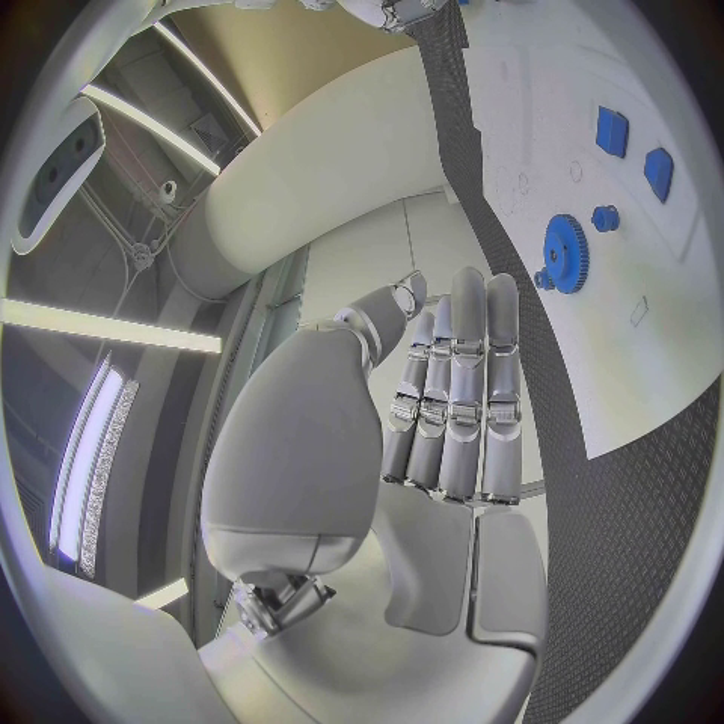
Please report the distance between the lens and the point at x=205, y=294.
1.53 metres
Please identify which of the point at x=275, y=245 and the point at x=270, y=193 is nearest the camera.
the point at x=270, y=193
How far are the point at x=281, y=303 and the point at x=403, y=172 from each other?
1.51 metres
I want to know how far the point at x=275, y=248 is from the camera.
1.37 metres
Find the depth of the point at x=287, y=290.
1.99 metres
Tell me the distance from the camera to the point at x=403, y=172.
0.97 metres
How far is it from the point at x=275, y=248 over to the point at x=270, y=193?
0.39 metres
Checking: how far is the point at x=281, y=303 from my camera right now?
1.96 metres
